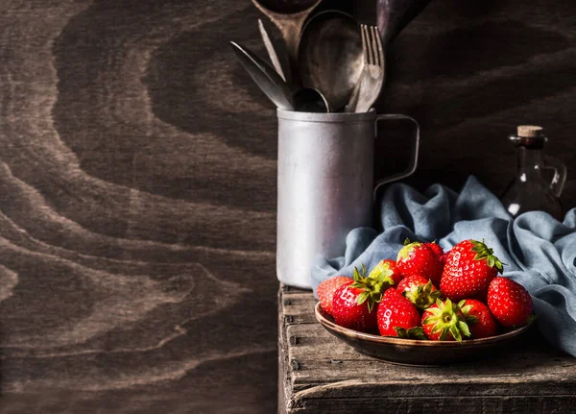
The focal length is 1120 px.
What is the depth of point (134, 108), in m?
0.989
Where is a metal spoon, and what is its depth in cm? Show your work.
Pixel: (331, 56)
Edge pixels: (329, 11), (335, 109)
Size in pixels = √((335 − 329)² + (109 − 11)²) = 98 px
Real size ≈ 8.4 cm
Distance = focal length × real size ÷ size in pixels = 1120 × 8.4 ÷ 98 = 96.0 cm
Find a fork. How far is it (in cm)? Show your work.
Pixel: (369, 72)
Edge pixels: (362, 111), (376, 27)
Size in pixels = √((376 − 362)² + (111 − 27)²) = 85 px
Real size ≈ 6.9 cm
Distance = focal length × real size ÷ size in pixels = 1120 × 6.9 ÷ 85 = 90.9 cm
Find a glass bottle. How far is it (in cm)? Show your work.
Pixel: (534, 176)
Edge pixels: (530, 125), (537, 209)
Size in pixels = √((537 − 530)² + (209 − 125)²) = 84 px
Real size ≈ 7.1 cm
Distance = focal length × real size ÷ size in pixels = 1120 × 7.1 ÷ 84 = 94.7 cm
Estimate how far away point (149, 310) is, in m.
1.019
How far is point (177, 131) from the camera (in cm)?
99.3
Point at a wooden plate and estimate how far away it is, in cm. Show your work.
Pixel: (418, 347)
Edge pixels: (316, 318), (525, 331)
Size in pixels = √((525 − 316)² + (331 − 318)²) = 209 px
Real size ≈ 13.9 cm
Distance = focal length × real size ÷ size in pixels = 1120 × 13.9 ÷ 209 = 74.5 cm
